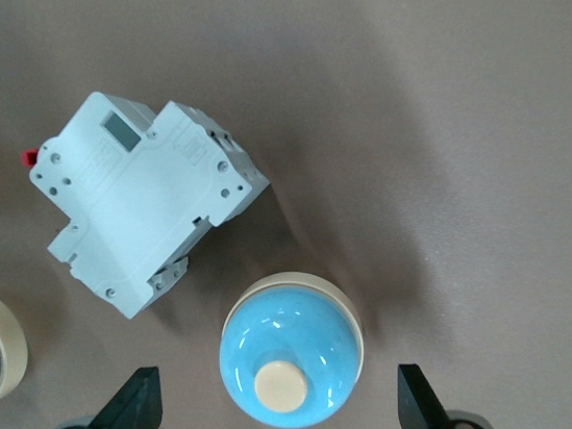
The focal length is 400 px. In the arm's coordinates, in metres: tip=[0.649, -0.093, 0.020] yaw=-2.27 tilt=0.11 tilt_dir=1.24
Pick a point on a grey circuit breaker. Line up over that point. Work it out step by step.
Grey circuit breaker: at (143, 208)
Going straight down, the gripper lands at: (279, 372)
Error right in the picture ≈ -0.048 m
Error up in the picture ≈ 0.068 m
Picture right, in the arm's axes = (cos(yaw), sin(yaw)) = (cos(-2.27), sin(-2.27)) = (-0.644, -0.765)
Picture up, in the arm's axes = (-sin(yaw), cos(yaw)) = (0.765, -0.644)
Move = error right · picture right + error up · picture up = -0.048 · (-0.644, -0.765) + 0.068 · (0.765, -0.644) = (0.083, -0.007) m
New position = tip + move = (0.649, -0.093) + (0.083, -0.007) = (0.732, -0.100) m
Distance to move = √(0.083² + (-0.007)²) = 0.083 m
Lined up before moving (within 0.02 m)? 0.083 ≥ 0.02, so no
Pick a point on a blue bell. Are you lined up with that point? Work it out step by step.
Blue bell: at (290, 351)
Going straight down, the gripper lands at: (279, 372)
Error right in the picture ≈ 0.006 m
Error up in the picture ≈ 0.015 m
Picture right, in the arm's axes = (cos(yaw), sin(yaw)) = (cos(-2.27), sin(-2.27)) = (-0.644, -0.765)
Picture up, in the arm's axes = (-sin(yaw), cos(yaw)) = (0.765, -0.644)
Move = error right · picture right + error up · picture up = 0.006 · (-0.644, -0.765) + 0.015 · (0.765, -0.644) = (0.008, -0.014) m
New position = tip + move = (0.649, -0.093) + (0.008, -0.014) = (0.657, -0.107) m
Distance to move = √(0.008² + (-0.014)²) = 0.016 m
Lined up (within 0.02 m)? 0.016 < 0.02, so yes
